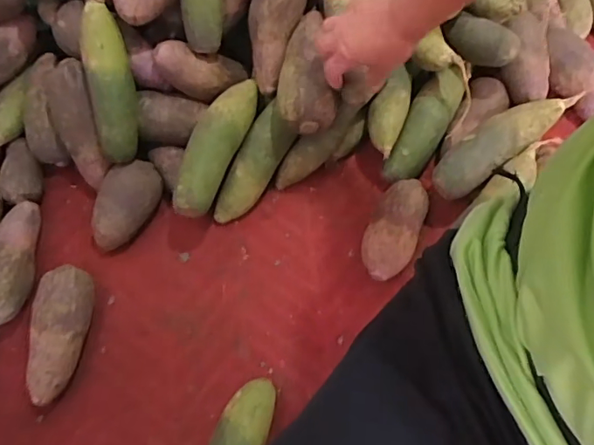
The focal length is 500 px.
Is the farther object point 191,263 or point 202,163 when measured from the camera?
point 191,263

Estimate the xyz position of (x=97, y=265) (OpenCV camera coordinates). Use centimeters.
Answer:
(-26.9, 5.8, 66.9)

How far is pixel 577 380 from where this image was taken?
233 mm

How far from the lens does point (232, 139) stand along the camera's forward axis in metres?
0.637

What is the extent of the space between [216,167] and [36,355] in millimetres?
312

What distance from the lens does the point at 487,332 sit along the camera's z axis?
295 mm

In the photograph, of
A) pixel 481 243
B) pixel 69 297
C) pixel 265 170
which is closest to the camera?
pixel 481 243

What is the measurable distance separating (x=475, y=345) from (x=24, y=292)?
0.554 m

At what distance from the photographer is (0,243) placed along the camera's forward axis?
0.624 m

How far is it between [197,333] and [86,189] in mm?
273

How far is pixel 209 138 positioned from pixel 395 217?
25.7 centimetres

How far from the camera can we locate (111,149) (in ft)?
2.067

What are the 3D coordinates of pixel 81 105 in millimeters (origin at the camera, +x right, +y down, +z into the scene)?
(-274, -149, 632)

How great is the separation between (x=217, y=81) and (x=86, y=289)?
0.321 meters

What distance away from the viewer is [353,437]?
12.00 inches

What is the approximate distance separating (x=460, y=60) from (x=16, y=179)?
2.013 ft

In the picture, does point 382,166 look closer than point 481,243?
No

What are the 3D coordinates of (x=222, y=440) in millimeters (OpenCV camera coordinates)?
(-81, 236, 538)

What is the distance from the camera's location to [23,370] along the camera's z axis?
0.628 meters

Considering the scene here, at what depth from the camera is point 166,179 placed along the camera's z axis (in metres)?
0.687

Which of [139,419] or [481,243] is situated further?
[139,419]

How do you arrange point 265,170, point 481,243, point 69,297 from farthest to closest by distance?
point 265,170, point 69,297, point 481,243

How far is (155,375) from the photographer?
630 millimetres
